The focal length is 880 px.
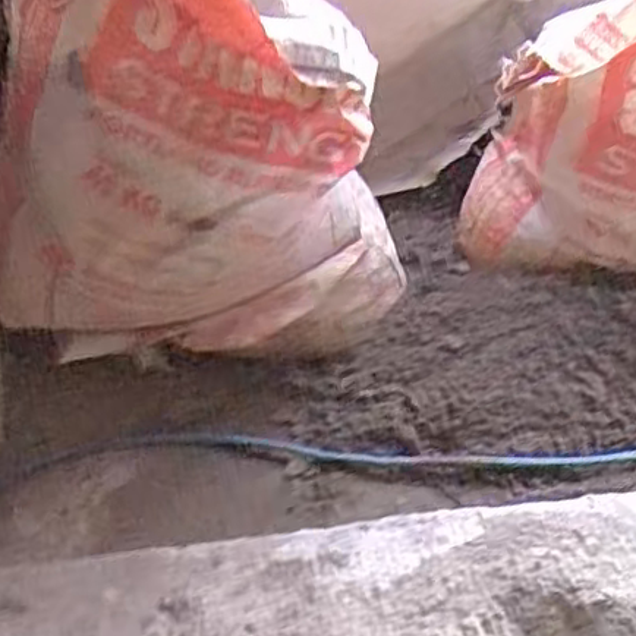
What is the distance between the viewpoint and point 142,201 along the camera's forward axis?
0.69 metres

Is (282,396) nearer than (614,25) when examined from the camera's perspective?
No

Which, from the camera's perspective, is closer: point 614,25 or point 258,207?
point 258,207

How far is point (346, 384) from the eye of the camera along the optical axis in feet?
2.90

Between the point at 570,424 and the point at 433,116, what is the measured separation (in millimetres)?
423

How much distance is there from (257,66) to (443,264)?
1.319 feet

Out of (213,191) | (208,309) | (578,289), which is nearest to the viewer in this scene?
(213,191)

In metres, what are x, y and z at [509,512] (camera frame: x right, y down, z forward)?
(0.166, 0.168, 0.771)

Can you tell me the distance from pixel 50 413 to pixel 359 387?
0.32 metres

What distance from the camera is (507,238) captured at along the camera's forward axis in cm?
94.7

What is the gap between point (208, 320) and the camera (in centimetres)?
79.8

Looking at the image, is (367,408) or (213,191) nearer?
(213,191)

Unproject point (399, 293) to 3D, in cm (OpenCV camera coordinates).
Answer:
(8.6, -2.6, 93.6)

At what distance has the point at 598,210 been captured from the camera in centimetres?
88.6

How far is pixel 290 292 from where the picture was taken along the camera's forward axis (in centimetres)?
83.3

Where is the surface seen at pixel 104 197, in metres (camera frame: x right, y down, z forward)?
(-0.166, -0.094, 0.683)

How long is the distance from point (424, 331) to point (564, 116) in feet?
0.83

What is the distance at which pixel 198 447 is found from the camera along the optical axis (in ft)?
2.79

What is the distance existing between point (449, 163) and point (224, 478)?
45.9 centimetres

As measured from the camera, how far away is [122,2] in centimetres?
62.2

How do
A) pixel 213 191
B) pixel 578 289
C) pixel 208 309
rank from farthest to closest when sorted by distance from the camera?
pixel 578 289 → pixel 208 309 → pixel 213 191

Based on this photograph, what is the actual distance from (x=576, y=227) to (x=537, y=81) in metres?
0.15

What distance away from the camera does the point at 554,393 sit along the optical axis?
0.85m
